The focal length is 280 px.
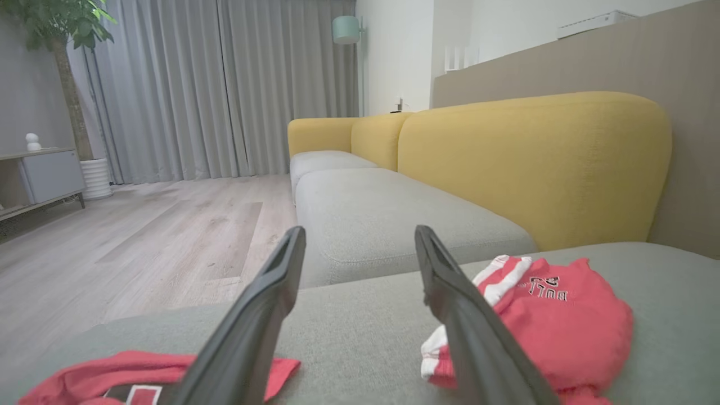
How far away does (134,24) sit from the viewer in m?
2.730

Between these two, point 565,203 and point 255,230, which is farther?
point 255,230

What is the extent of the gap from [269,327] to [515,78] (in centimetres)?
142.5

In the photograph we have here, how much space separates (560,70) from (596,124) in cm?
50.6

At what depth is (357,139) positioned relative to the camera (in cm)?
250.8

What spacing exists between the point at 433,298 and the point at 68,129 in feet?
11.970

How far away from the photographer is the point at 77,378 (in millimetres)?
188

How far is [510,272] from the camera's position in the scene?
0.370 m

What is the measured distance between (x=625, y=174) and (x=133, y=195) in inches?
133.73

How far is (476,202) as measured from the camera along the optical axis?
979 millimetres

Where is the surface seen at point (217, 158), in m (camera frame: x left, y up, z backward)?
(1.733, 0.687, -3.311)

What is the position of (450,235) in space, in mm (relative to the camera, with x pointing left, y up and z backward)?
(-216, -49, -656)

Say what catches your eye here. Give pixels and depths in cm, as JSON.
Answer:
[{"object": "yellow sofa backrest", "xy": [535, 163], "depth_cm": 73.2}]

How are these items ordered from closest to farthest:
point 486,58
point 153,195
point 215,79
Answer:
point 486,58 < point 153,195 < point 215,79

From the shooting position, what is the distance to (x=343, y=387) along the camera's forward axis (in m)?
0.243

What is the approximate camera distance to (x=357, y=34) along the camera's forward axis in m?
2.843

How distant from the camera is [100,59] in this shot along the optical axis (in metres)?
2.727

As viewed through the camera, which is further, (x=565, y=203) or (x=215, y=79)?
(x=215, y=79)
